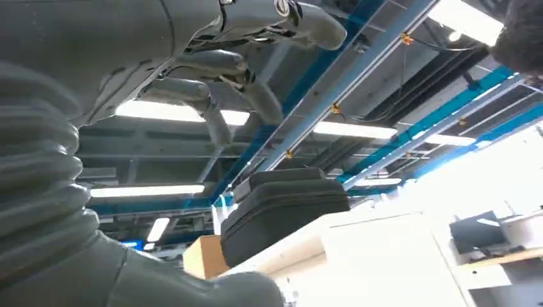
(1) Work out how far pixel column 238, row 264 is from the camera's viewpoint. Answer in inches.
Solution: Around 22.6 inches.
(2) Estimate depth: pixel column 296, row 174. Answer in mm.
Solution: Estimated at 576 millimetres.
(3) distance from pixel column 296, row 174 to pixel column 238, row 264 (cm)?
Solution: About 22.4 centimetres.
